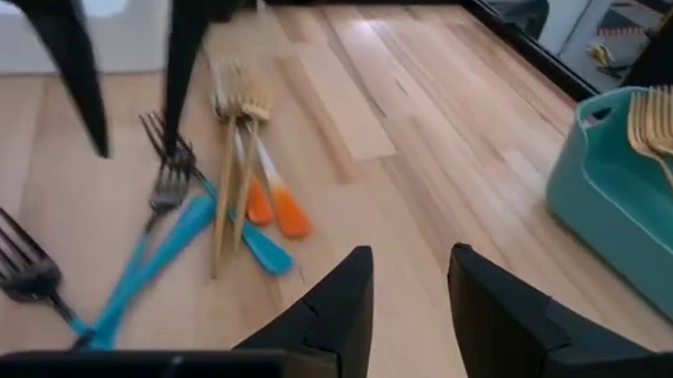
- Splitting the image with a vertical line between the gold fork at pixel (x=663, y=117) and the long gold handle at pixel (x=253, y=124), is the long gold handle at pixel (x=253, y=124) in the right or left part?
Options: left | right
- left
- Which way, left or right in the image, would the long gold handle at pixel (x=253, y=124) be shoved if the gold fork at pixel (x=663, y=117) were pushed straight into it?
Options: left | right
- left
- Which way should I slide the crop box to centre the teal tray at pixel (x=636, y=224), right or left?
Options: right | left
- right
